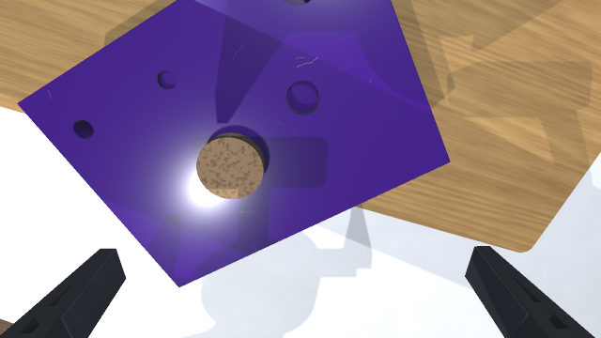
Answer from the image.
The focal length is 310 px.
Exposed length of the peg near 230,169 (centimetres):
0.8 centimeters
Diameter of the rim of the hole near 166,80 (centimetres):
0.8 centimeters
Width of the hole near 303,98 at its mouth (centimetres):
1.6 centimeters
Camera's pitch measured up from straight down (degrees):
22°
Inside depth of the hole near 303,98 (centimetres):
0.7 centimeters
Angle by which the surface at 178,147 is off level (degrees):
0°
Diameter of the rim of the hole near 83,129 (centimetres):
0.9 centimeters
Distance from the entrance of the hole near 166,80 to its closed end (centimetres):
0.4 centimeters
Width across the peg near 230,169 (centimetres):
3.1 centimeters
